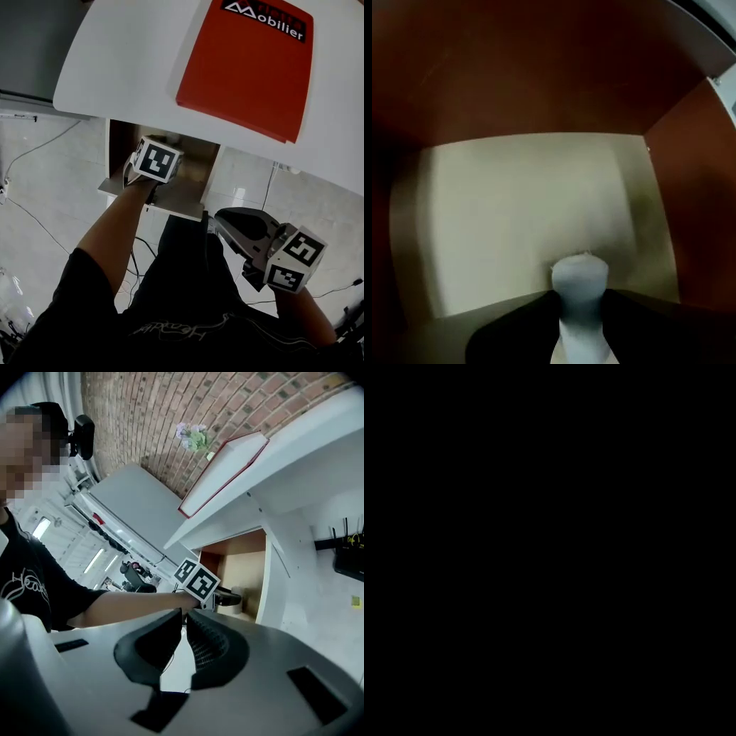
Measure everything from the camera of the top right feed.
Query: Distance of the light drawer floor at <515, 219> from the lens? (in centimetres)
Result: Looks like 13.2 centimetres.
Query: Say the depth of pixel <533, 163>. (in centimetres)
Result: Somewhere near 15.0 centimetres.
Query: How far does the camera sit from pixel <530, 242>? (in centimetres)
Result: About 12.6 centimetres.
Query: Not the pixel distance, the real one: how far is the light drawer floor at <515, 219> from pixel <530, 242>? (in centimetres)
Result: Around 2.3 centimetres, point to point.
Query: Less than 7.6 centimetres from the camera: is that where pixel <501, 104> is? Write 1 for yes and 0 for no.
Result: 0
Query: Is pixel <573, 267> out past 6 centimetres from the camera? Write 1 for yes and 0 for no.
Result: 1
